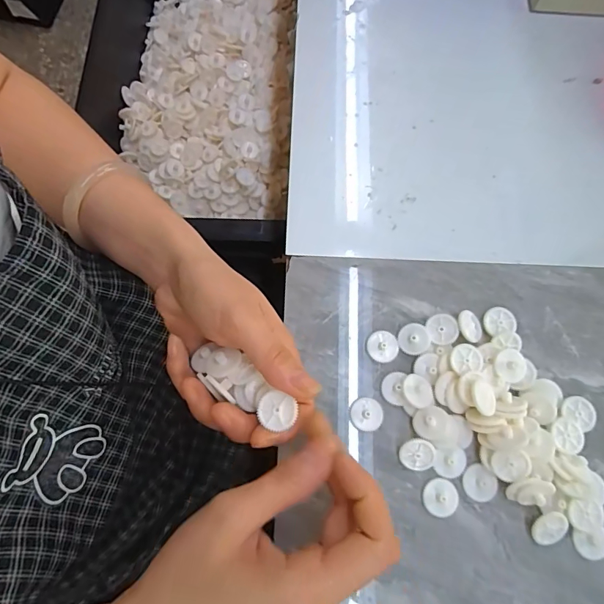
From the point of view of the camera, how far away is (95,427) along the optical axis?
0.836ft

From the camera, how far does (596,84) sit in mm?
344

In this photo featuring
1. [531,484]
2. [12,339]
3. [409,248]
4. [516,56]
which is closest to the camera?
[12,339]

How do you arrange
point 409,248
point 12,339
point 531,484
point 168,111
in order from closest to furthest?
point 12,339 < point 531,484 < point 409,248 < point 168,111

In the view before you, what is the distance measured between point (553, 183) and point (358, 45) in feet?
0.650

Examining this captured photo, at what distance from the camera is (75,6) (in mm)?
1355

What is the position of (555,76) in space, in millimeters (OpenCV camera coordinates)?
(212, -188, 341)

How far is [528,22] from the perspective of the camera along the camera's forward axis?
0.357 m

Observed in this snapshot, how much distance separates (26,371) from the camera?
0.685 feet

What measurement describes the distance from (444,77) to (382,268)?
0.559 feet

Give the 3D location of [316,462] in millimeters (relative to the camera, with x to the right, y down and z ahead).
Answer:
(7, 79, 201)

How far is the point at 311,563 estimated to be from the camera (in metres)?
0.171

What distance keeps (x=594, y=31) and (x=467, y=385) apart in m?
0.345

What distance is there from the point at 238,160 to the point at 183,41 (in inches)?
7.94

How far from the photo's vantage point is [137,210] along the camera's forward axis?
10.39 inches

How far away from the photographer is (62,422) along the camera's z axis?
0.782 ft

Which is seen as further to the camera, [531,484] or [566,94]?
[566,94]

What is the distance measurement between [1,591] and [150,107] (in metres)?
0.497

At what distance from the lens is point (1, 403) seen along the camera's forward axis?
0.200 m

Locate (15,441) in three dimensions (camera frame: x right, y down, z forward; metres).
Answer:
(-0.146, 0.071, 0.208)

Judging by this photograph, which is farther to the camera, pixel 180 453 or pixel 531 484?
pixel 180 453

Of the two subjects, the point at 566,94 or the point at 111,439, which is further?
the point at 566,94

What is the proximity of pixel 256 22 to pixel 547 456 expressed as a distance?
57.8 centimetres
